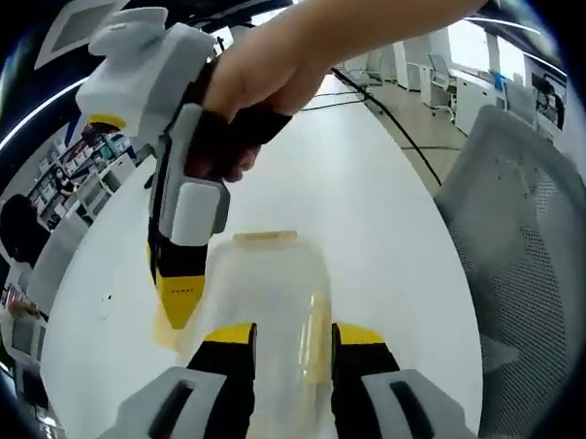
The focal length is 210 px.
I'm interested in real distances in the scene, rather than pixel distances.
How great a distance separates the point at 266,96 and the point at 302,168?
28.6cm

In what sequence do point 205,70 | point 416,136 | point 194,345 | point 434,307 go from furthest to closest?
point 416,136, point 194,345, point 434,307, point 205,70

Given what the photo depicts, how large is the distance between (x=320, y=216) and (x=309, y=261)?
7.2 cm

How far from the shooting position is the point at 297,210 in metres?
0.301

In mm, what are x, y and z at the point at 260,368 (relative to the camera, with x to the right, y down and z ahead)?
(-32, 144, 159)

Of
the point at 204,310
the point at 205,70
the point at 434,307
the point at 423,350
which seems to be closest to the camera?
the point at 205,70

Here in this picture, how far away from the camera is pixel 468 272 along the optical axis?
183 millimetres

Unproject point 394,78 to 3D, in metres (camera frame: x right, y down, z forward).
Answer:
(2.448, -3.498, 3.667)

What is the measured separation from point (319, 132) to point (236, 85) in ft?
1.456

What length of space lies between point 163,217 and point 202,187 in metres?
0.026

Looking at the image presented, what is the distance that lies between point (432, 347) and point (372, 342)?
12.0 cm

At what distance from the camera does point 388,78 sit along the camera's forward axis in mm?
3662

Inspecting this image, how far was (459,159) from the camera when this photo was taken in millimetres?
207

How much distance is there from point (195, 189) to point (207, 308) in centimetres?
19.2

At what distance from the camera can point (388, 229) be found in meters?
0.238

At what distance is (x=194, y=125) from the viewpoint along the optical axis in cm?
8.1

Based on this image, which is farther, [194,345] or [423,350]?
[194,345]

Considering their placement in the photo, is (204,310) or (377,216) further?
(377,216)

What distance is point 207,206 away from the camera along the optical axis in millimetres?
91

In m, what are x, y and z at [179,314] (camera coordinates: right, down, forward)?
(-0.069, 0.057, 0.102)

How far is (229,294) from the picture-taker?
228 mm

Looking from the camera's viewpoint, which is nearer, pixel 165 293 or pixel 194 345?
pixel 165 293

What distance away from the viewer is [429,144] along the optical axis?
1812 mm
